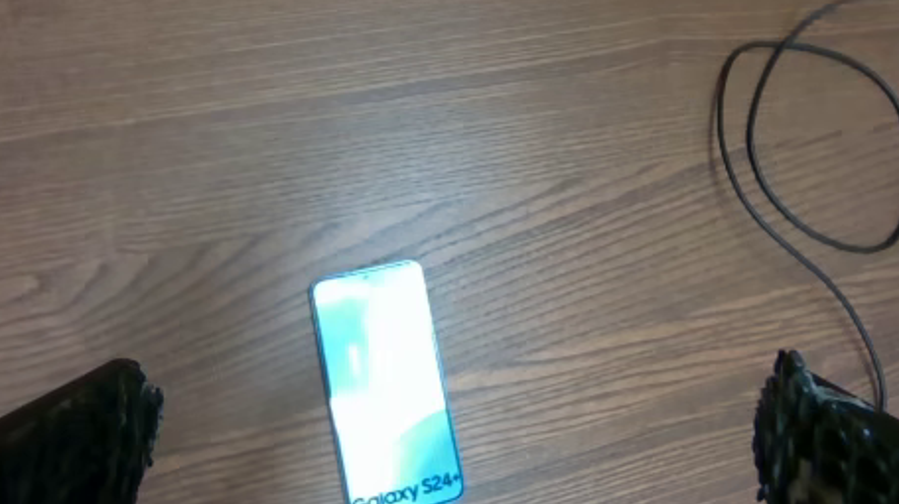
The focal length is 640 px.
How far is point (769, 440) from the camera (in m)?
0.098
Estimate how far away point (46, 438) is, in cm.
7.3
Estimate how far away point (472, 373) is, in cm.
44.5
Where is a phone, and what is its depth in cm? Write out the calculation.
Position in the image: (373, 317)
Endpoints: (330, 403), (442, 382)
Size in pixels = sqrt((442 - 330)^2 + (403 - 382)^2) = 114 px
Actual size: about 7.4 cm
Depth = focal length * actual size / size in pixels = 640 * 7.4 / 114 = 41.5 cm
